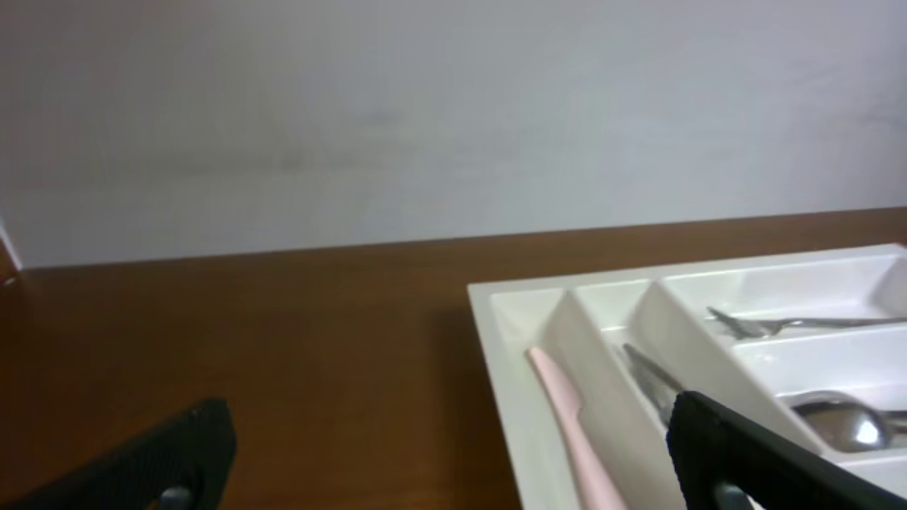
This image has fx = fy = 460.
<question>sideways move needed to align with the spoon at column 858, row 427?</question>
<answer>For the spoon at column 858, row 427: 276 mm right.</answer>
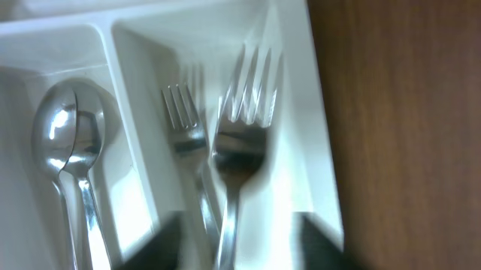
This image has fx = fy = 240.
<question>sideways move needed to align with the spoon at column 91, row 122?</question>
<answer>For the spoon at column 91, row 122: 106 mm left.</answer>
